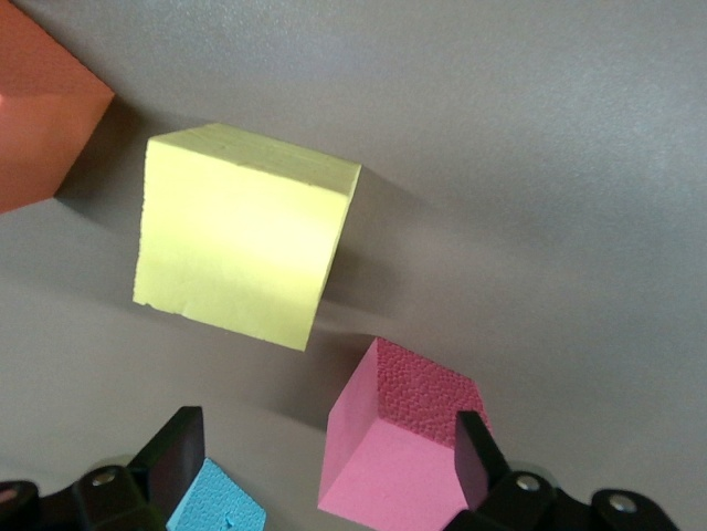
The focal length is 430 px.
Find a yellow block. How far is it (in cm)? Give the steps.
Location: (244, 209)
Edge pixels: (144, 203), (332, 258)
Apparent span = √((332 − 144)² + (258 − 203)²) = 196 px
Real span ≈ 6.2 cm
Distance from the camera = focal length × real span ÷ apparent span = 430 × 6.2 ÷ 196 = 13.6 cm
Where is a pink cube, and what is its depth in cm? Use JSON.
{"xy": [389, 476], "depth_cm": 17.9}
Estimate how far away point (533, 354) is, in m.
0.219
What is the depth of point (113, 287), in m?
0.218
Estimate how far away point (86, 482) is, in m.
0.103
